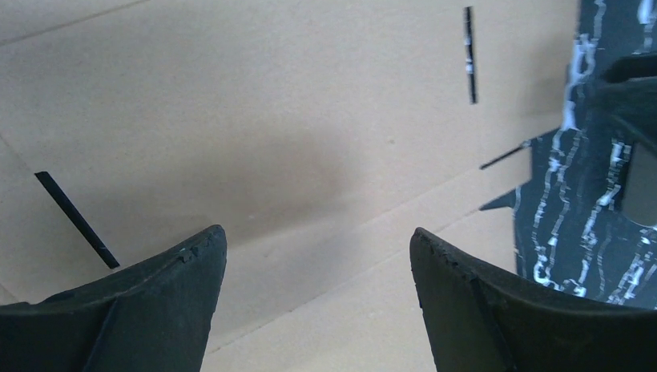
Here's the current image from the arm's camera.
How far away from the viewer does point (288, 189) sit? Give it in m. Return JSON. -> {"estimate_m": 0.168}
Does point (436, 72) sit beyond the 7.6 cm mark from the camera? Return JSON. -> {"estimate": true}
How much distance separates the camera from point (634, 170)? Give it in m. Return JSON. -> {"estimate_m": 0.272}
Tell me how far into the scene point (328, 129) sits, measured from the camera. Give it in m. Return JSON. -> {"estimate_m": 0.165}
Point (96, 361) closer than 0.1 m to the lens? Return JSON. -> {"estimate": true}
